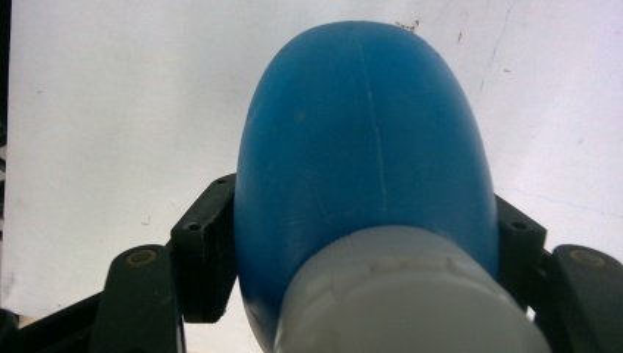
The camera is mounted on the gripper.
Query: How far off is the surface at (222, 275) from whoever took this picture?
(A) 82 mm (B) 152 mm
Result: A
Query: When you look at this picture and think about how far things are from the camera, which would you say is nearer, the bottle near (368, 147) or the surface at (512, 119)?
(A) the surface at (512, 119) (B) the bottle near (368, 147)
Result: B
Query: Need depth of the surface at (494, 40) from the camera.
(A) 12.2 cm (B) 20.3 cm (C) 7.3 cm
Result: B
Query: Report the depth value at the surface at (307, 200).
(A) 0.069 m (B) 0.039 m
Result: A
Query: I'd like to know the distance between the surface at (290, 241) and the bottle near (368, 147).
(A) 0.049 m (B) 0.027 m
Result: B
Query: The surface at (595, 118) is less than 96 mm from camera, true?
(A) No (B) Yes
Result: A
